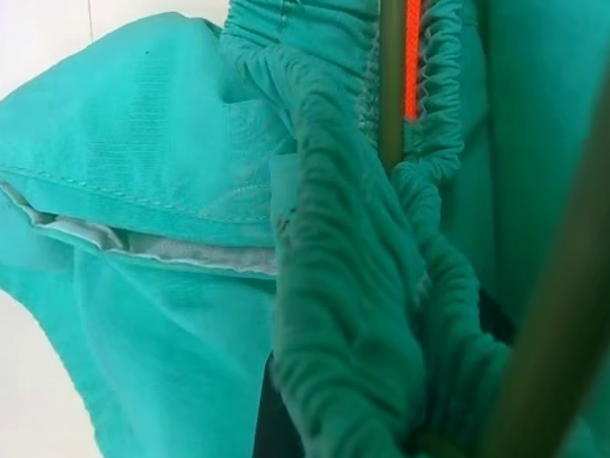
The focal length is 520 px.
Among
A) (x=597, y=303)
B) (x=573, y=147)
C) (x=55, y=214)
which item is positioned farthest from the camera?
(x=55, y=214)

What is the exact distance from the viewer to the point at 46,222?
0.545 feet

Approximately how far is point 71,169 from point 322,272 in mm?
102

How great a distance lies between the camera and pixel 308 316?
0.067 m

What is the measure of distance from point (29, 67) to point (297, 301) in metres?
0.242

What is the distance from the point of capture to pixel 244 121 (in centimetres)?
10.9

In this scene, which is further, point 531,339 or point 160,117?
point 160,117

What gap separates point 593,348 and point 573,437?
0.039 feet

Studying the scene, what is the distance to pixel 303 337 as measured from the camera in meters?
0.067

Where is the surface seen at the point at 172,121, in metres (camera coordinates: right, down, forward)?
(-0.032, -0.027, 0.127)

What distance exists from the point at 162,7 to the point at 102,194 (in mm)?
114

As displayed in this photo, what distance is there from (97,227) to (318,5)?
8.9 cm

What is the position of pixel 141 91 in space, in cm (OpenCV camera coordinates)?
(-4.3, -3.7, 13.7)

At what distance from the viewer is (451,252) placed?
0.076 metres

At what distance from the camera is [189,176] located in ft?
0.400

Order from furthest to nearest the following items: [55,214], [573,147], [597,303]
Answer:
[55,214] → [573,147] → [597,303]

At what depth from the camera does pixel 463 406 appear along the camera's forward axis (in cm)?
6.9

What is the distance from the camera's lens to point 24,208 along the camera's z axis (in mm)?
162

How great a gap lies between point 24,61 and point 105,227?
15.8cm

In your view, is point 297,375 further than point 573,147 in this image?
No

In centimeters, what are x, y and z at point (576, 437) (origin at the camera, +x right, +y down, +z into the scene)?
(3.5, 2.7, 6.5)

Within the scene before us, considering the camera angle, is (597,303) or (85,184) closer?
(597,303)

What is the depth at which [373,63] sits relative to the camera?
9.1 cm
